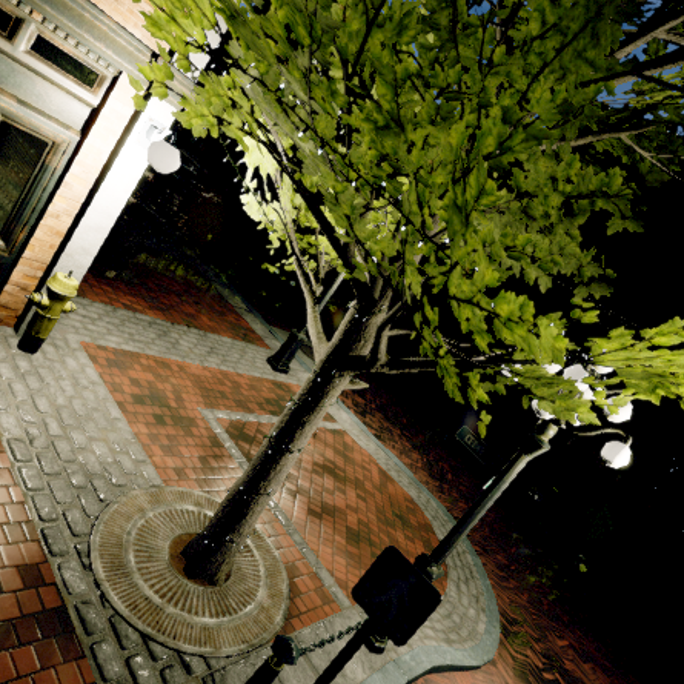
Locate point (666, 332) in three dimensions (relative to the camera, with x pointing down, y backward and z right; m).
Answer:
(-0.05, -2.87, 2.03)

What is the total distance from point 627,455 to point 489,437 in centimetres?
1421

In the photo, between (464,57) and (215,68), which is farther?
(215,68)

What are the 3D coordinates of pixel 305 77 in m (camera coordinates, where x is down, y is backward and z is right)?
(-1.06, -2.06, -0.13)

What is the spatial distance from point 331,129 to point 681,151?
340cm

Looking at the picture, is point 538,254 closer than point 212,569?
Yes

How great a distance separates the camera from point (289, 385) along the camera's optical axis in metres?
9.75

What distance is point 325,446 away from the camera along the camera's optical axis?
8.23m

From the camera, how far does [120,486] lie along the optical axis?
4793 millimetres

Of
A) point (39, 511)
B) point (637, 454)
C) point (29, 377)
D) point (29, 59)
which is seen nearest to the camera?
point (39, 511)

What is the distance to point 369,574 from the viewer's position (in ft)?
8.61

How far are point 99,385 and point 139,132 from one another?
2.82 m

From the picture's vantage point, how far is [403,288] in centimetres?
272

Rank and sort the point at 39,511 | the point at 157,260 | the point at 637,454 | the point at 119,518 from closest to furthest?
the point at 39,511 < the point at 119,518 < the point at 157,260 < the point at 637,454

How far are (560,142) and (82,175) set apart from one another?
474 cm

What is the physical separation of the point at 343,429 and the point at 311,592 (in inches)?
175

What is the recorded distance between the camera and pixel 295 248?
4.58 m

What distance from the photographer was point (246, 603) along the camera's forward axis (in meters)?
4.37

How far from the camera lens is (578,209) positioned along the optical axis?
2.64m

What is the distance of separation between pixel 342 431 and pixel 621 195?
7373 mm

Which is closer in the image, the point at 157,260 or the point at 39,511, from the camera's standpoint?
the point at 39,511

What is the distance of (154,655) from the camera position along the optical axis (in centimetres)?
353

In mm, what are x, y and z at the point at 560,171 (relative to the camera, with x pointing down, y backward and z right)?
(-927, -2614, 1201)
